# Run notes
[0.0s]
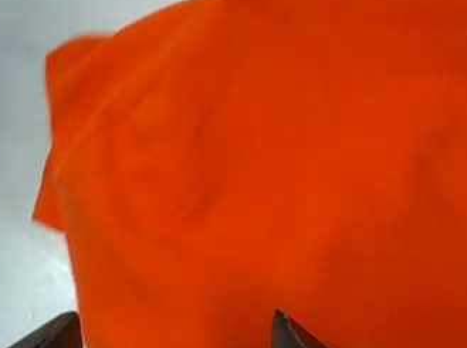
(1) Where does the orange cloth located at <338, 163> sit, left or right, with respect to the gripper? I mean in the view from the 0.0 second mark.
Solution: right
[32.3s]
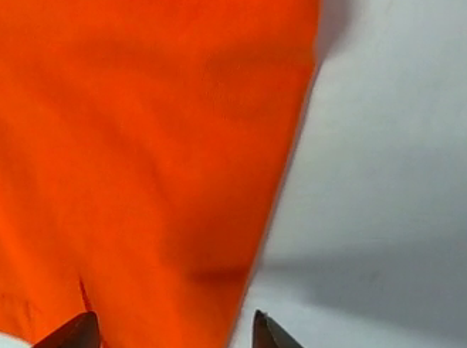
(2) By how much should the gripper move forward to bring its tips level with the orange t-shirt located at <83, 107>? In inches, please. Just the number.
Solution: 2.1
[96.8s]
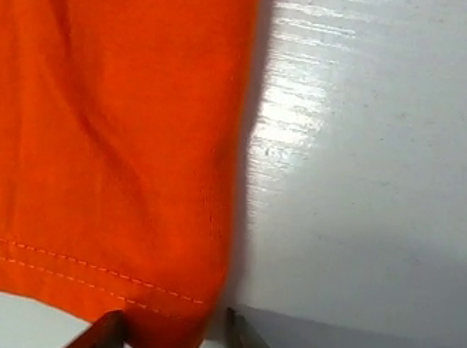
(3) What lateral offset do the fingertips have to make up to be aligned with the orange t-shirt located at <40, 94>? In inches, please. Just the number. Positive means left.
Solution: 1.3
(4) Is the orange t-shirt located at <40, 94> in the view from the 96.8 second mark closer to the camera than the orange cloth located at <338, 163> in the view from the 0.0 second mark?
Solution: Yes.
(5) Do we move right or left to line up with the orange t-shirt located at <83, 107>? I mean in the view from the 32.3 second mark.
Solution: left
